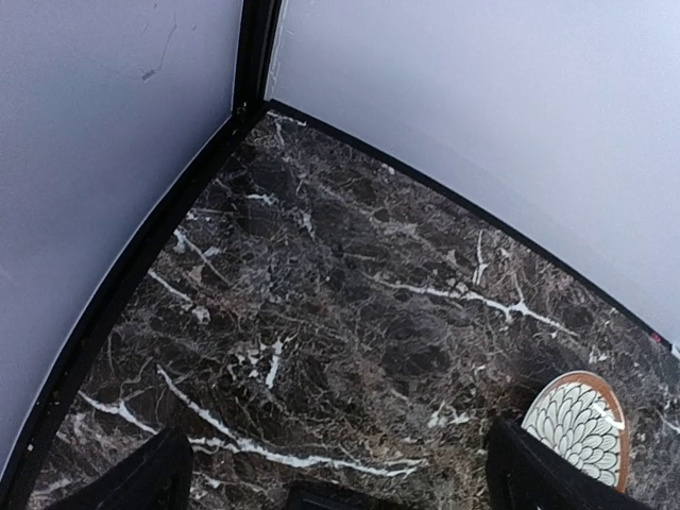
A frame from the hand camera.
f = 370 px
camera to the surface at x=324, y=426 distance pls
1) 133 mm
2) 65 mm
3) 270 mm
3)

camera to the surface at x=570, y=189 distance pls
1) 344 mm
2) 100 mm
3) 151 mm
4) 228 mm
1)

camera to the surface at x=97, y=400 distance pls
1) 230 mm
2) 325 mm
1)

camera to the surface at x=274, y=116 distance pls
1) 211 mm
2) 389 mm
2)

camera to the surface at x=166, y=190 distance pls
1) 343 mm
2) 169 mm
1)

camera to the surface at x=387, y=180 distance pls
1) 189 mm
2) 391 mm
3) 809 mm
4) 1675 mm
2)

